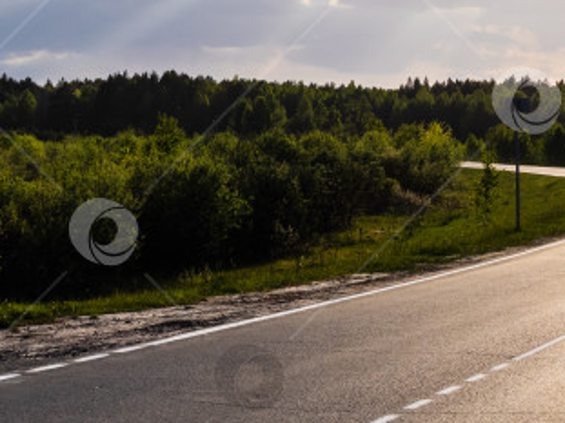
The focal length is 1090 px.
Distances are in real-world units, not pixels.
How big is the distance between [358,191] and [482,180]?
13.8 metres

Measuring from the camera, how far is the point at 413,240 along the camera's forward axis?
52.5 meters

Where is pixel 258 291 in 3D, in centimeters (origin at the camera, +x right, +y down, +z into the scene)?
(-53, 171, 2390)

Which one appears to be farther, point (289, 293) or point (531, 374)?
point (289, 293)

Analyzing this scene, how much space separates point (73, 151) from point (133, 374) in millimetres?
59639

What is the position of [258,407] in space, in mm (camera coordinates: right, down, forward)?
(-256, 2019, 11540)

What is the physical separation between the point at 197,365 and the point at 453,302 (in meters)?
8.71

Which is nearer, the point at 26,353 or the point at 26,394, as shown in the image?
the point at 26,394

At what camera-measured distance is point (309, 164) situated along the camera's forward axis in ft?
194

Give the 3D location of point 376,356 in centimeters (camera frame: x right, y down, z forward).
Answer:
(125, 194, 1503)

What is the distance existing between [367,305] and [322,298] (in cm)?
143

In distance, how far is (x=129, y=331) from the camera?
56.6 ft

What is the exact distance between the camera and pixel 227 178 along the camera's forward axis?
44528 millimetres

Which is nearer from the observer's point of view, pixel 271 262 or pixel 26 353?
pixel 26 353

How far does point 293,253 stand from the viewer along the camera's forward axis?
49857 millimetres

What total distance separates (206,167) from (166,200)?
92.9 inches

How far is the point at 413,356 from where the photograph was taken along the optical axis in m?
15.1

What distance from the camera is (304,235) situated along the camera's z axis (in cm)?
5392

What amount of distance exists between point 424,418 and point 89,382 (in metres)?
3.91

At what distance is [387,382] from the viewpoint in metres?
13.2

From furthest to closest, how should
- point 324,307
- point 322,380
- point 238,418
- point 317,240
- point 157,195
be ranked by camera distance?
point 317,240 → point 157,195 → point 324,307 → point 322,380 → point 238,418

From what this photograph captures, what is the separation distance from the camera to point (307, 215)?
55080 mm

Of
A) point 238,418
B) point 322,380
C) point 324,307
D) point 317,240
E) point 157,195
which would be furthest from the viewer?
point 317,240
